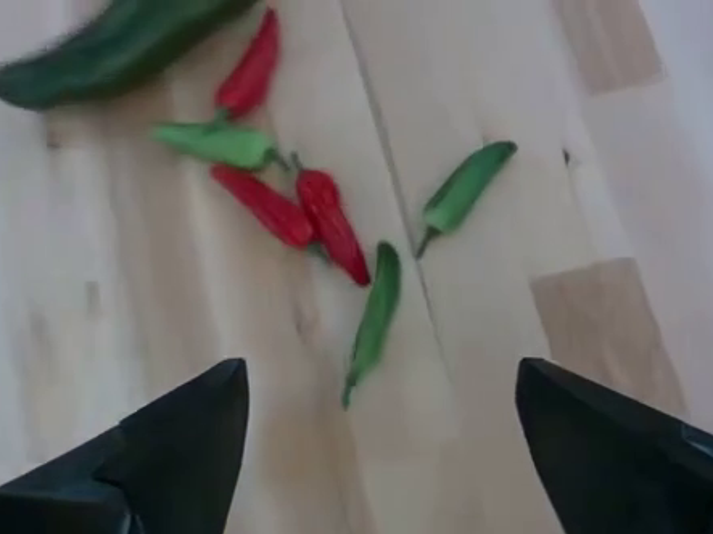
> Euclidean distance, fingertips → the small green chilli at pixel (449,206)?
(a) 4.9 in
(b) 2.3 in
(a)
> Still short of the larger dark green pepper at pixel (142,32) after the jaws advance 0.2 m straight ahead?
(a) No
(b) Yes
(a)
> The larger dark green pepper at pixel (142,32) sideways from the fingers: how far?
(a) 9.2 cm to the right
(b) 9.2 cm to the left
(b)
